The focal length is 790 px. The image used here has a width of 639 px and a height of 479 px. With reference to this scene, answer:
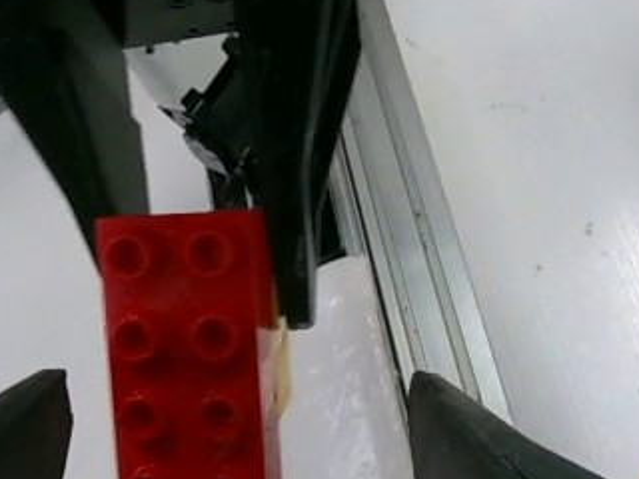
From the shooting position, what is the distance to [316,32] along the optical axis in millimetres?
148

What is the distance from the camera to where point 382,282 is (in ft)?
1.941

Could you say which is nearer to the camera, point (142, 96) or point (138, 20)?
point (138, 20)

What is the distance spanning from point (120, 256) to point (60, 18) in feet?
0.157

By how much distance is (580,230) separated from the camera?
1.742ft

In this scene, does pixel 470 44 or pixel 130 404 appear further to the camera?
pixel 470 44

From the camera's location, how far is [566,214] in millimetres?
541

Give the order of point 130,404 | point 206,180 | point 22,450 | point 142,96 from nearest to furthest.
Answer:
point 22,450 < point 130,404 < point 206,180 < point 142,96

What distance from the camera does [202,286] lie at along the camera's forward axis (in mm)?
151

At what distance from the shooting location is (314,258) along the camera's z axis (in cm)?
17.9

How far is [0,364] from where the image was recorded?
74.5cm

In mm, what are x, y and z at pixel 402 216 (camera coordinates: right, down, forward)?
(62, -17, 609)

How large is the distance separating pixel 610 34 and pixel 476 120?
0.364 ft

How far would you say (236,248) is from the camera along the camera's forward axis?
15.1 centimetres

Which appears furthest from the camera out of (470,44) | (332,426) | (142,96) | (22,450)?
(142,96)

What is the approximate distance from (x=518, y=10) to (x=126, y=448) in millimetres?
575

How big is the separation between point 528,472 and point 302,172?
3.32 inches

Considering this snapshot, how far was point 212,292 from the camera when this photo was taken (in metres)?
0.151

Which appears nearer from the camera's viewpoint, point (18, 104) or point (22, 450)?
point (22, 450)

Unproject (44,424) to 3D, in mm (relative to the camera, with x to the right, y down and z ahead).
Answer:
(-47, 31, 128)

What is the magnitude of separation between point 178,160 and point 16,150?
0.856 ft

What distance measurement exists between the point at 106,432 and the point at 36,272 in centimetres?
21.9

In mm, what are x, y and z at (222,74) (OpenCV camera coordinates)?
(-67, -112, 541)
